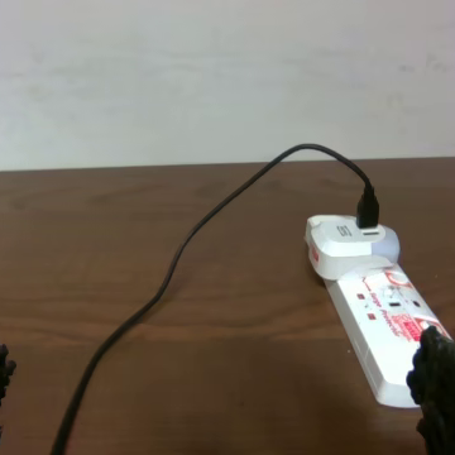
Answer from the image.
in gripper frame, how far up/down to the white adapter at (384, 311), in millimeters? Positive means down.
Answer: 113
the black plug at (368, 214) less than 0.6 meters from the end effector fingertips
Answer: yes
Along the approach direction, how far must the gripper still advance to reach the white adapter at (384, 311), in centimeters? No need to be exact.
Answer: 18
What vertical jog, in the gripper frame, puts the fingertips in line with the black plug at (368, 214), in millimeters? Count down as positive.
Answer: 61
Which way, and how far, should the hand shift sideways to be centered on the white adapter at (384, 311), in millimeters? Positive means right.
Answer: 137
